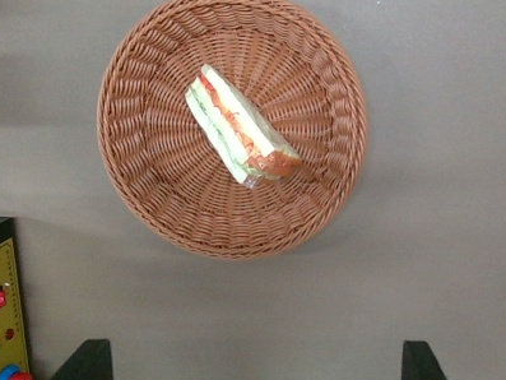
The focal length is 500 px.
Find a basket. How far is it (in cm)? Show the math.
Position in the image: (143, 171)
Edge pixels: (97, 123), (366, 123)
Size in the image = 366 - 97 = 269 px
True size ~ 29.0 cm
Depth = focal length * true size / size in the image = 500 * 29.0 / 269 = 53.9 cm
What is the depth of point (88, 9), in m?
0.556
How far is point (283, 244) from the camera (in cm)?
56.2
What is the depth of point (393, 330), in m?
0.647
